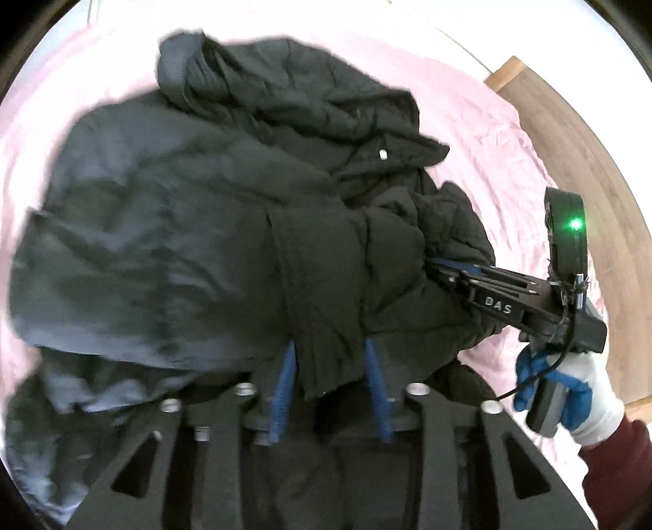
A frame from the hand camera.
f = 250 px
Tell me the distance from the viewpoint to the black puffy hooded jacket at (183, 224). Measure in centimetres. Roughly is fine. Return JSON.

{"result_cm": 13}

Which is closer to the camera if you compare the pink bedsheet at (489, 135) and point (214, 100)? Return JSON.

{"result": "point (214, 100)"}

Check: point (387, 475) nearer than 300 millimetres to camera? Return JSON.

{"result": true}

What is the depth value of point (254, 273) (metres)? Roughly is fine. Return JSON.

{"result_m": 0.15}

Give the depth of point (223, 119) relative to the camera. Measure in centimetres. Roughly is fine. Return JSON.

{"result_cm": 22}

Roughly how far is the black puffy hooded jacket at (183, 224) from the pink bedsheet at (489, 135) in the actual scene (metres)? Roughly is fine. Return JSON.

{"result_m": 0.91}

